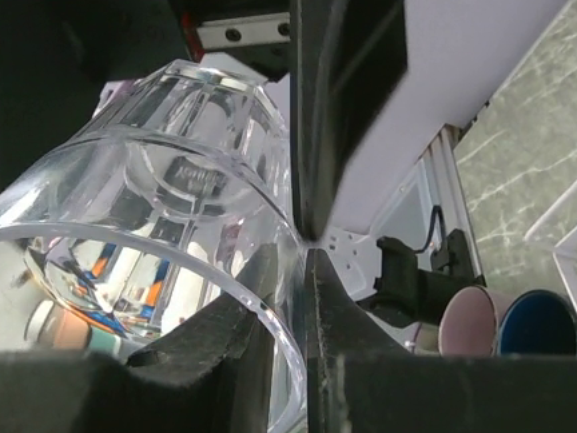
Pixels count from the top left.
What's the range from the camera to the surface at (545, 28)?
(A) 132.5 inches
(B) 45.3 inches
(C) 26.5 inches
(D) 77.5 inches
C

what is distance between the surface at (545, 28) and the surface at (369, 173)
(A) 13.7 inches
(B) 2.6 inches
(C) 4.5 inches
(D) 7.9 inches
A

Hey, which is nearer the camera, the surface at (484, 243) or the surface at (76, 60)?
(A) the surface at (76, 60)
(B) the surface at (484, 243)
A

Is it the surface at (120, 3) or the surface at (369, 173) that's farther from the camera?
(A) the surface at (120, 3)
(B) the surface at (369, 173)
B

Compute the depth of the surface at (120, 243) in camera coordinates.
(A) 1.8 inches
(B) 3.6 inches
B

